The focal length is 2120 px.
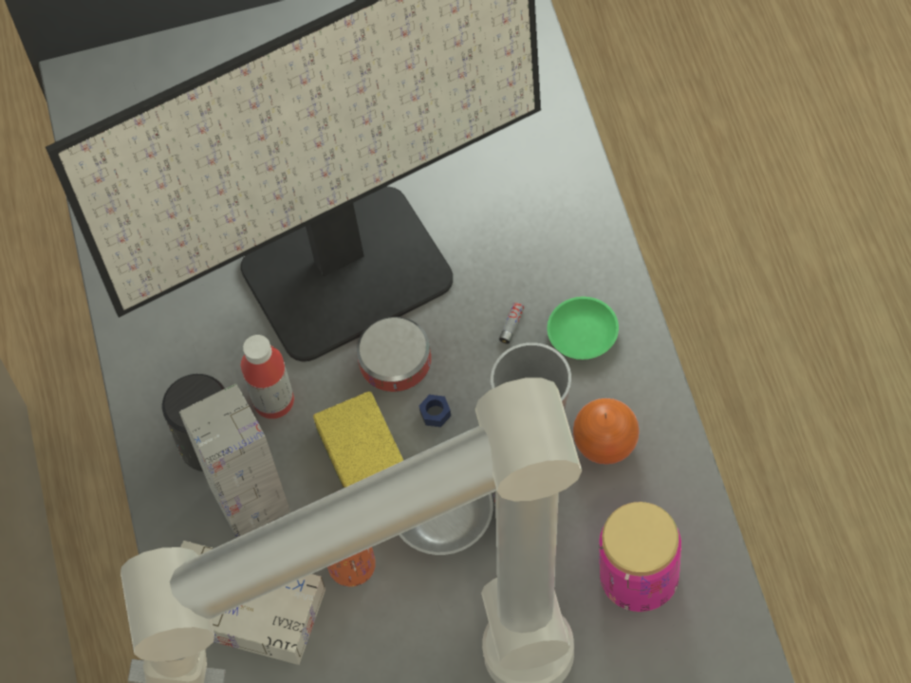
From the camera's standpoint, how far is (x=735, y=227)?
11.718 feet

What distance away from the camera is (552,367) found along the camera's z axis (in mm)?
2373

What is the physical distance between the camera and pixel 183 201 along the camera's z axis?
224.7cm

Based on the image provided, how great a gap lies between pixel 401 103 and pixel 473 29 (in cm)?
11.5

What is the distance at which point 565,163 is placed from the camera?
8.513 ft

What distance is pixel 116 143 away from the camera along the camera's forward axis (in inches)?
83.13

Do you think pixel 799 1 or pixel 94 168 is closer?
pixel 94 168

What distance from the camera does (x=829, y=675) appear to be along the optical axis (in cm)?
318.9

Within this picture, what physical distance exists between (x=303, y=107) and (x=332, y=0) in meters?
0.553

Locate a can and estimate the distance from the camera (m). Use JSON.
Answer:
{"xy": [394, 354], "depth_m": 2.445}

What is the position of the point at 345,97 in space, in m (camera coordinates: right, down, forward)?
(-0.116, -0.258, 2.243)

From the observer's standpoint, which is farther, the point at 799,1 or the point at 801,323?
the point at 799,1

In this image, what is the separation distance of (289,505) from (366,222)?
375 mm

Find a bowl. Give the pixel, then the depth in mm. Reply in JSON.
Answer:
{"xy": [583, 327], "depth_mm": 2480}

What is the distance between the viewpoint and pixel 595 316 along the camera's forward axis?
8.154ft

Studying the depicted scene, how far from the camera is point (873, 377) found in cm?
342.1

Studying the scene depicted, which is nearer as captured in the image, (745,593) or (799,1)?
(745,593)

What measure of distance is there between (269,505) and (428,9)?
579 millimetres

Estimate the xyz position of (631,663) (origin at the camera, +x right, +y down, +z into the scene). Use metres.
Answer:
(0.190, 0.347, 2.285)
